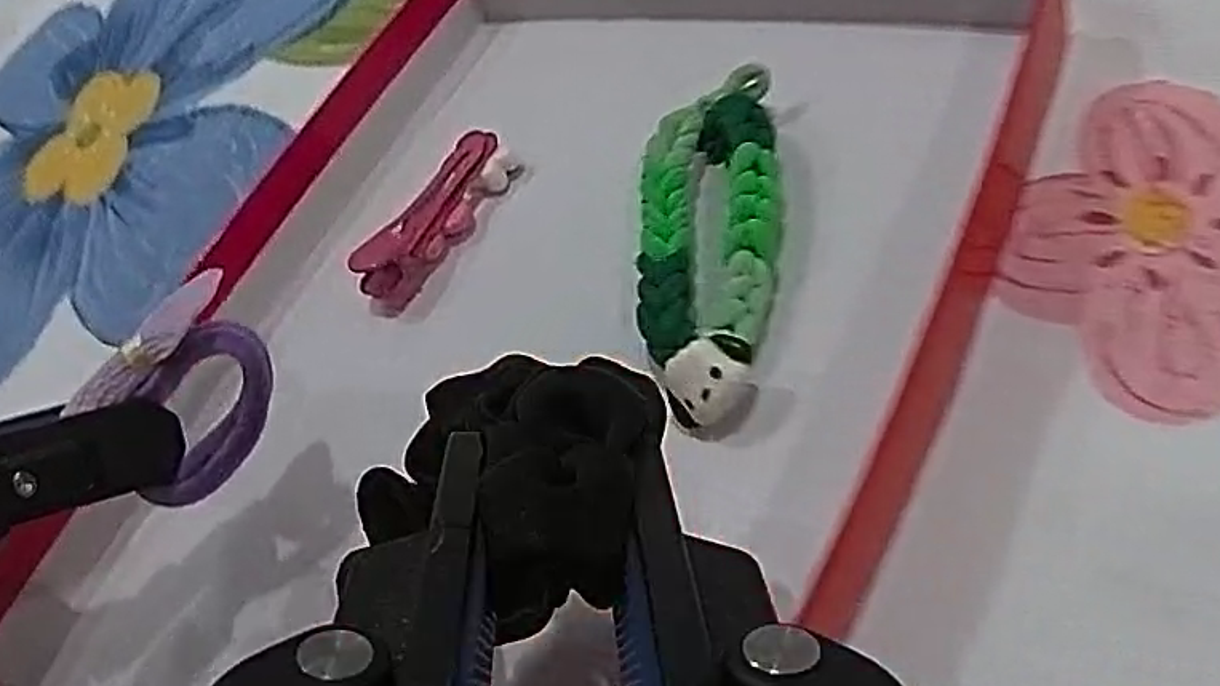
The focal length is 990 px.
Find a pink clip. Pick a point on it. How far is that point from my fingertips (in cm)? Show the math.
Where the fingertips would meet: at (550, 478), depth ≈ 12.9 cm
Pink clip: at (402, 255), depth ≈ 26.8 cm
Forward = object depth − fingertip depth = 26.8 − 12.9 = 13.9 cm
Right of the fingertips ≈ -3.9 cm
Down from the fingertips ≈ -2.3 cm
Total distance = √(forward² + right² + down²) = √(13.9² + (-3.9)² + (-2.3)²) = 14.6 cm
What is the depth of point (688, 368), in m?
0.194
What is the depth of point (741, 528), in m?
0.181
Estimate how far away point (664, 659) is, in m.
0.076
